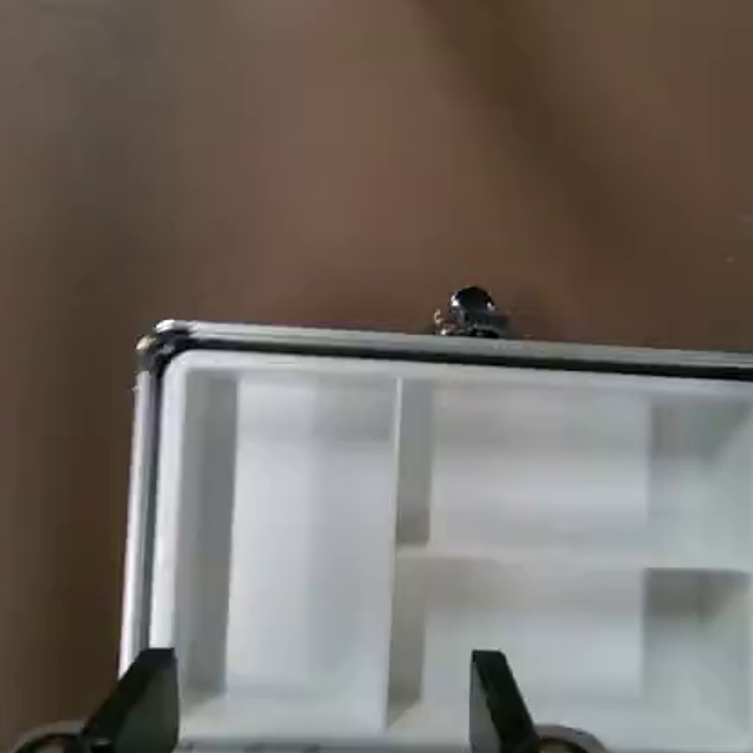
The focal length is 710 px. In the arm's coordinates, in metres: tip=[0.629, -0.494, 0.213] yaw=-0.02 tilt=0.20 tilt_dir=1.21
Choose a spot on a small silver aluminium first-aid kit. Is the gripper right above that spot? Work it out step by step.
Small silver aluminium first-aid kit: at (461, 544)
Going straight down, the gripper lands at: (327, 590)
Offset right in the picture ≈ 0.055 m
Offset up in the picture ≈ 0.018 m
Picture right, in the arm's axes = (cos(yaw), sin(yaw)) = (cos(-0.02), sin(-0.02)) = (1.000, -0.020)
Picture up, in the arm's axes = (-sin(yaw), cos(yaw)) = (0.020, 1.000)
Move = offset right * picture right + offset up * picture up = 0.055 * (1.000, -0.020) + 0.018 * (0.020, 1.000) = (0.055, 0.017) m
Goal = tip + move = (0.629, -0.494) + (0.055, 0.017) = (0.684, -0.477) m
Length of the move = sqrt(0.055^2 + 0.017^2) = 0.058 m
Lined up (within 0.02 m)? 0.058 >= 0.02, so no
